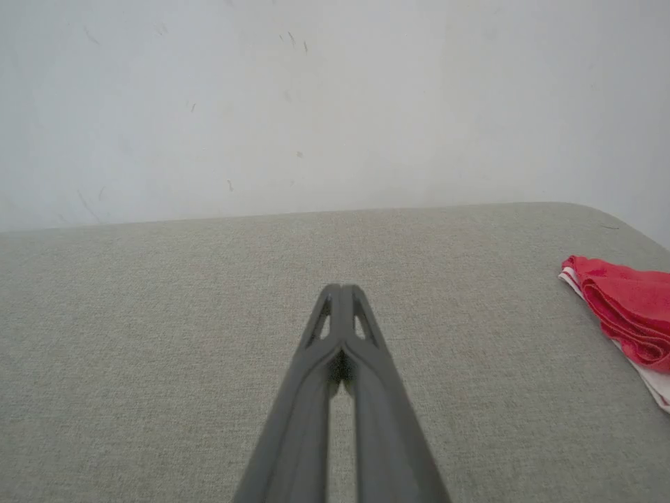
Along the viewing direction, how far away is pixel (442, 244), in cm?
Pixel (442, 244) sits about 36.5 cm away.
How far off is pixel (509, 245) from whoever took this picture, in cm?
Looks like 36.3 cm.
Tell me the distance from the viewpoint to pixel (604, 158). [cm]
Looks like 57.2 cm.
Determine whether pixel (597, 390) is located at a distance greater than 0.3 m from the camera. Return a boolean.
false
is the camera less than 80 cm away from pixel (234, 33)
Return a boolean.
true
